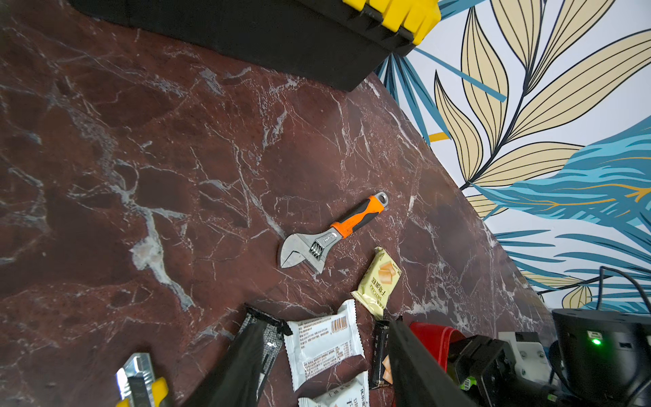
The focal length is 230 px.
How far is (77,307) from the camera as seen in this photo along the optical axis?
0.524 feet

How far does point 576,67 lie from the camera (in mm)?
344

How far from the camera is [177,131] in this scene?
22.5cm

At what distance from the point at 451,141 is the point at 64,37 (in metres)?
0.585

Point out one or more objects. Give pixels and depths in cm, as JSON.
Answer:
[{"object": "white packet", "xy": [324, 345], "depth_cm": 23.8}]

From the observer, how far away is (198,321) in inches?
7.72

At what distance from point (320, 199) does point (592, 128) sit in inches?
18.79

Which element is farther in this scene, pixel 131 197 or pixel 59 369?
pixel 131 197

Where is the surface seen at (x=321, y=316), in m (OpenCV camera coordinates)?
(-0.003, 0.115, 0.245)

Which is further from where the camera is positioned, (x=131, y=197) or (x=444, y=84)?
(x=444, y=84)

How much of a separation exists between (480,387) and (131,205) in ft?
1.213

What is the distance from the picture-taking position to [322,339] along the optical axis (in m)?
0.239

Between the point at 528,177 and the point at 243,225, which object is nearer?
the point at 243,225

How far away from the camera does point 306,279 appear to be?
0.860ft

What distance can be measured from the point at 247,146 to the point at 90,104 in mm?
131

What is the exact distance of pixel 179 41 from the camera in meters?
0.248

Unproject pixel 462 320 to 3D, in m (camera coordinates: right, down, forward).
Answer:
(0.250, 0.199, 0.412)

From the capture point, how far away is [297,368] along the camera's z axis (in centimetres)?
21.9
